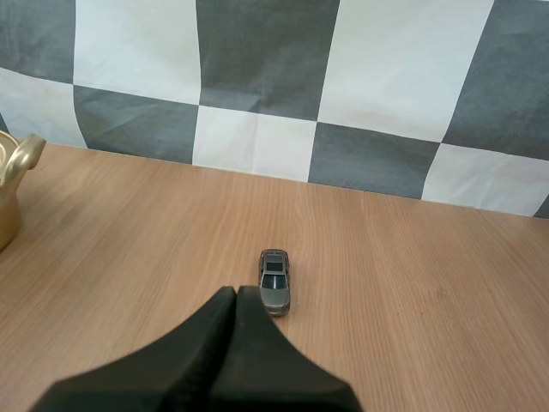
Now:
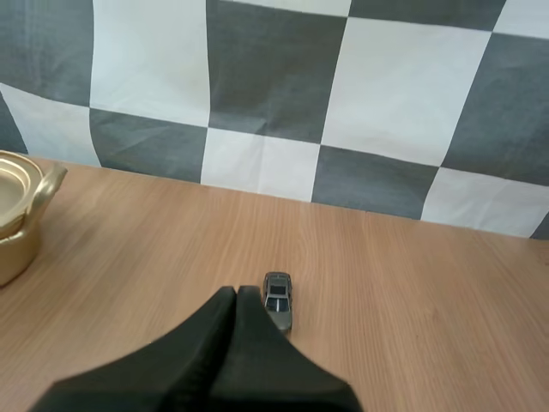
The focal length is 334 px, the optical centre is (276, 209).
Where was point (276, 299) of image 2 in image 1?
[273, 275]
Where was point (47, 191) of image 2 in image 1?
[22, 162]
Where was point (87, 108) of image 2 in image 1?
[71, 85]
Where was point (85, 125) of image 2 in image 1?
[69, 104]
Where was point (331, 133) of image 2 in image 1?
[327, 109]
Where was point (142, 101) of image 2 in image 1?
[129, 78]
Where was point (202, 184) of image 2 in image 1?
[194, 164]
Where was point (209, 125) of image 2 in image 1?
[200, 103]
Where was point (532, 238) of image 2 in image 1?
[535, 216]
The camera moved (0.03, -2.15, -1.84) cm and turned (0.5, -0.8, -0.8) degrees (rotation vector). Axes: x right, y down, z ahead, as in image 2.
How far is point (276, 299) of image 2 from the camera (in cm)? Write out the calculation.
Same point in image 1: (273, 275)
Lens distortion: small
Without the rotation = (273, 275) rotated by (-0.5, 0.8, 0.8) degrees = (277, 278)
Parallax in y = 278 − 299 = -21 px
Pixels from centre = 278 − 209 = 69 px
Depth = (focal length × move down − pixels from centre × move ahead) ÷ parallax = (334 × (-2.15) − 69 × (-1.84)) ÷ (-21) = (-718.1 − (-126.96)) ÷ (-21) = -591.14 ÷ (-21) = 28.1 cm
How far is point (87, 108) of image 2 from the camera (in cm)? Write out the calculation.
Same point in image 1: (71, 85)
Lens distortion: small
Without the rotation = (71, 85) rotated by (-0.5, 0.8, 0.8) degrees = (80, 87)
Parallax in y = 87 − 108 = -21 px
Pixels from centre = 87 − 209 = -122 px
Depth = (focal length × move down − pixels from centre × move ahead) ÷ parallax = (334 × (-2.15) − (-122) × (-1.84)) ÷ (-21) = (-718.1 − 224.48) ÷ (-21) = -942.58 ÷ (-21) = 44.9 cm
